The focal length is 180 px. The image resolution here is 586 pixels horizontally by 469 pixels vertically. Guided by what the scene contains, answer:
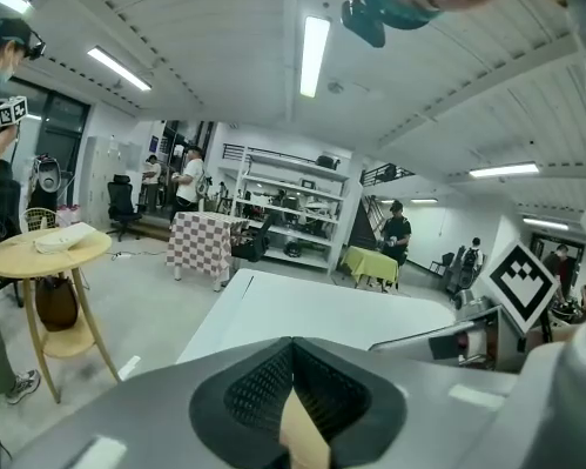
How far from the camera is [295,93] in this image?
2511mm

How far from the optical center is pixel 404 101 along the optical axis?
195.5 cm

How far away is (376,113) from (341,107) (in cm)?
58.6

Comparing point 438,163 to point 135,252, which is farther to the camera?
point 438,163

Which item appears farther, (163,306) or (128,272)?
(128,272)

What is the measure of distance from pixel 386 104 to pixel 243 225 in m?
2.74

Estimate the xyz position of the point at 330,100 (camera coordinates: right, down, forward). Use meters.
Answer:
(0.602, -2.191, 2.509)

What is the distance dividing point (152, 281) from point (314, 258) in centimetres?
280.4

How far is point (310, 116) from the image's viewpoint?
3172 millimetres

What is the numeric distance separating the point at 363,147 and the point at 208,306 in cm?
395.3

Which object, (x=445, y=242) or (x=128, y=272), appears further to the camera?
(x=445, y=242)

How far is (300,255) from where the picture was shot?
3450 mm

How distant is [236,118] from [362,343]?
14.114 ft

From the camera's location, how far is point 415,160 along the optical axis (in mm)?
3490

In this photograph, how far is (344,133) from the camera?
3.44 metres

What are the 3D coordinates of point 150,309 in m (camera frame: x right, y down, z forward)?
(-1.263, 0.640, 1.225)

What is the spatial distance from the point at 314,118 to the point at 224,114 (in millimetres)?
1884

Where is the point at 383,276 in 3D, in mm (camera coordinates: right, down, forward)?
(1439, 653, 2565)

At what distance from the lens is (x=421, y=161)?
346.9 cm

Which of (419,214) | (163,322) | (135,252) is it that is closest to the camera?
(163,322)

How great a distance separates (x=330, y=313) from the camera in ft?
1.29

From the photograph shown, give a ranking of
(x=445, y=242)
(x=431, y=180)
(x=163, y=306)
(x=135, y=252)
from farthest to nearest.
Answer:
(x=445, y=242)
(x=431, y=180)
(x=135, y=252)
(x=163, y=306)

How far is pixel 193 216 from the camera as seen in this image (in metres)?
1.66
